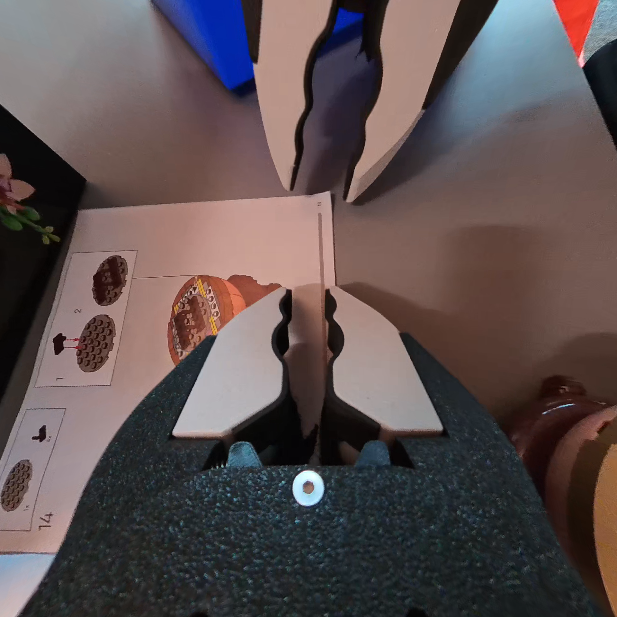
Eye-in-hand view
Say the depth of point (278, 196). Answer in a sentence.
It's about 176 mm away.

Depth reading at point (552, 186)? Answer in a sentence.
Its depth is about 164 mm.

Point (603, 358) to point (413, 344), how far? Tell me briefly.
Roughly 125 mm.

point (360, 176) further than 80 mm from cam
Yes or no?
yes

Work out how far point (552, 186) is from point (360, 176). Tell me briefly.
Straight line: 129 mm.

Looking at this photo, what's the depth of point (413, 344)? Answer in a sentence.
That's 89 mm.

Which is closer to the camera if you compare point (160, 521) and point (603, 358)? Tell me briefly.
Point (160, 521).

